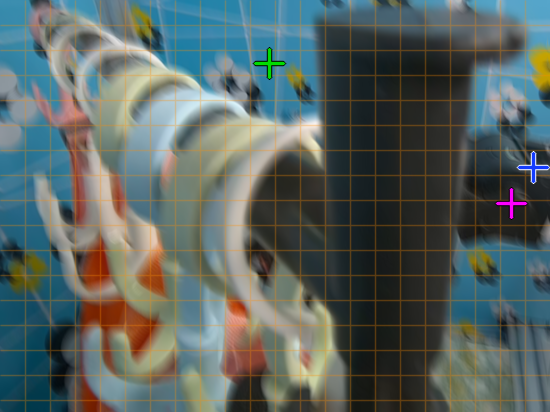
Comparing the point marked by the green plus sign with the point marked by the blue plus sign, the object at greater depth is the point marked by the green plus sign.
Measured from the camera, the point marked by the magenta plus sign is 0.25m away.
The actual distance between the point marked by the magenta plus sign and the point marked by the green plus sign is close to 0.53m.
